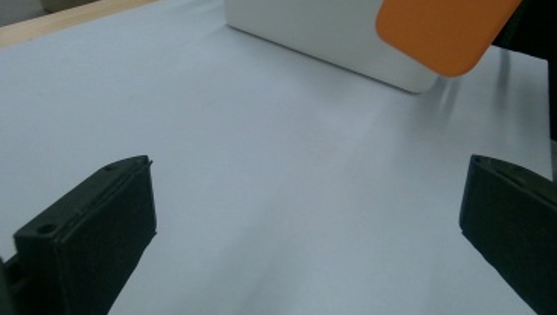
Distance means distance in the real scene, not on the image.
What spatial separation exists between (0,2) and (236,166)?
2.232 metres

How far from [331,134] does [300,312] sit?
0.504ft

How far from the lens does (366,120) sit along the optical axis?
0.307 meters

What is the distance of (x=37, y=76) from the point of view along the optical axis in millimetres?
298

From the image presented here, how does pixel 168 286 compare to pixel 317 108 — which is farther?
pixel 317 108

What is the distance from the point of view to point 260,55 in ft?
1.229

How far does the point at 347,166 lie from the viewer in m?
0.261

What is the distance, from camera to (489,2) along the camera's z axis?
0.189 meters

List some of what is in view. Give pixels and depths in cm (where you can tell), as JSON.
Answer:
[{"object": "bin", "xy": [315, 19], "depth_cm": 34.8}, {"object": "case", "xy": [455, 12]}]

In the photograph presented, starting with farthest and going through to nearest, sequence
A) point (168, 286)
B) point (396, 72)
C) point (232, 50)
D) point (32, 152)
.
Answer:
point (232, 50), point (396, 72), point (32, 152), point (168, 286)

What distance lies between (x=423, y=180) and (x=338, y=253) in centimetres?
10.3

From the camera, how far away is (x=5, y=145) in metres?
0.235

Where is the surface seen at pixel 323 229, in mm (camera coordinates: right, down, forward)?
(29, 46, 217)

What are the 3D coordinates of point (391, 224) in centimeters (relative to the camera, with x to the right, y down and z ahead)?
(7.6, 4.5, 22.5)

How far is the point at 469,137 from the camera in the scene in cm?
30.7

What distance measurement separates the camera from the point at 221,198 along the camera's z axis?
0.736 feet

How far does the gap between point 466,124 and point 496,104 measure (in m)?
0.068

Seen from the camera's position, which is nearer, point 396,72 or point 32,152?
point 32,152
